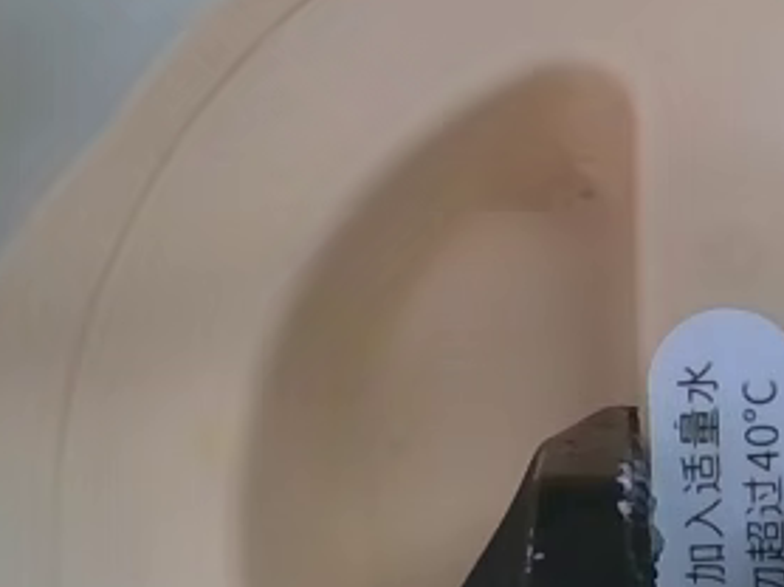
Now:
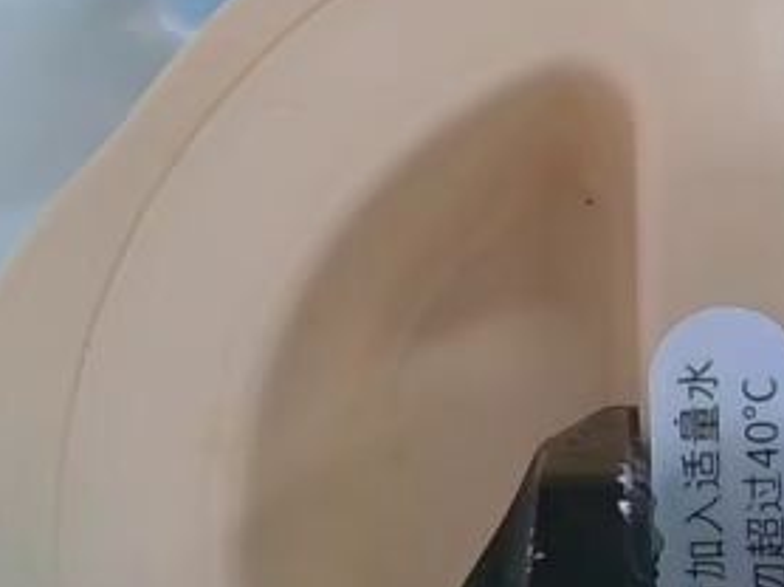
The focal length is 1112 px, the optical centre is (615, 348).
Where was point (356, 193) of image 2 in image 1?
moved
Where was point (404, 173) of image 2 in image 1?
moved
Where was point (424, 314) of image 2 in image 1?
moved
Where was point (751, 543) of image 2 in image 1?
moved
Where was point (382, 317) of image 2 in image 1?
moved
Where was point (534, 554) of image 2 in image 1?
on the gripper
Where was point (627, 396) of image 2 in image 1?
moved
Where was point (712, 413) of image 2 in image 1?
moved
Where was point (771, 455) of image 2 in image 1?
moved
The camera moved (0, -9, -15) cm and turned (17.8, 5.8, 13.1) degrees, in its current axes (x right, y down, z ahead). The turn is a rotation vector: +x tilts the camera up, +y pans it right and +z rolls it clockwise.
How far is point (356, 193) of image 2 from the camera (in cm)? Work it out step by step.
In image 1: it moved, so can't triangulate
Depth ≈ 10.7 cm
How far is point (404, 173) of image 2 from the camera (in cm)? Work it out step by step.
In image 1: it moved, so can't triangulate
Depth ≈ 10.8 cm
